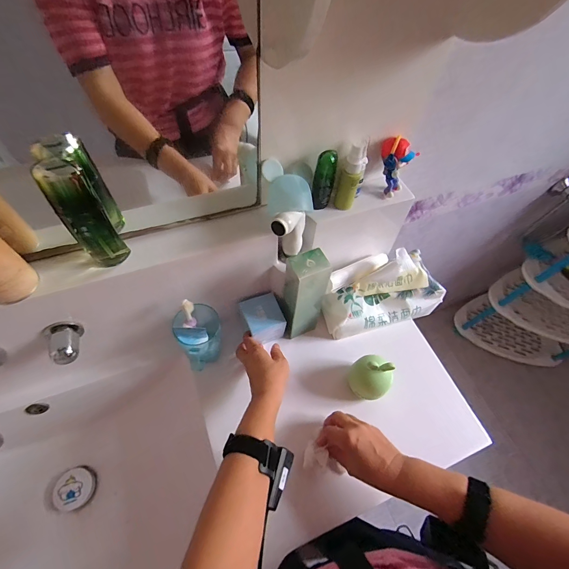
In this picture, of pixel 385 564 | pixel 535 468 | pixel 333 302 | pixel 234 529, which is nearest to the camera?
pixel 234 529

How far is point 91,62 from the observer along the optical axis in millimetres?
613

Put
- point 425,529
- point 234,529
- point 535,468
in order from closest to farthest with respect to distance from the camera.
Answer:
point 234,529
point 425,529
point 535,468

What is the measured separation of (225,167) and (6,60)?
4.824 feet

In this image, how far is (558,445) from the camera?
54.59 inches

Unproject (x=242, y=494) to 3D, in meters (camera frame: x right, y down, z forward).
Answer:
(-0.043, 0.215, 0.320)

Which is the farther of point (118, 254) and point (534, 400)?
point (534, 400)

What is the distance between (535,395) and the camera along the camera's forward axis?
145.9 cm

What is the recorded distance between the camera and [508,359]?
1.445 metres

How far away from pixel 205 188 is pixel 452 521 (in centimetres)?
66.6

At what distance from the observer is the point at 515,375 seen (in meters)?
1.455

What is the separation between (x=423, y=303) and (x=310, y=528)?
39.7 cm

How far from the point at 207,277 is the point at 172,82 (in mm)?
500

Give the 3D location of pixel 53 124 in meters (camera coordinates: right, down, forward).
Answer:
(-1.196, -0.829, 1.614)

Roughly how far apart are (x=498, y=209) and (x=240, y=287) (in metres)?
0.813

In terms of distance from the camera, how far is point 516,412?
1.426m

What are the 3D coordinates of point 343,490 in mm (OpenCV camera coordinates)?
(85, 300, 455)

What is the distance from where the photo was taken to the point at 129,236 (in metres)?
0.416

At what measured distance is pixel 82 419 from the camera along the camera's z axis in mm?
554

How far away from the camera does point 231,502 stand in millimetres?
310

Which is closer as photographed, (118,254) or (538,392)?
(118,254)

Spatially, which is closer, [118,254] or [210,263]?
[118,254]

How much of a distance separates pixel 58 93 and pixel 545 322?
8.227 ft
